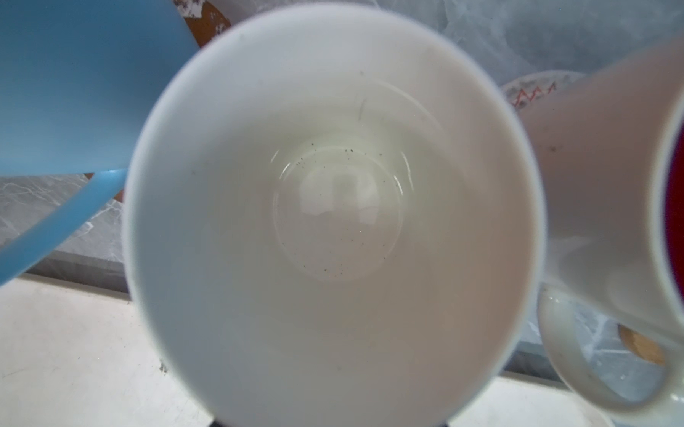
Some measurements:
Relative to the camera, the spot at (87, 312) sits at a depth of 15.1 centimetres.
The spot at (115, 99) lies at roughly 7.3 centimetres from the camera.
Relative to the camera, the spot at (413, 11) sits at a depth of 13.5 centimetres.
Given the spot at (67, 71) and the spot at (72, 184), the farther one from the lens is the spot at (72, 184).
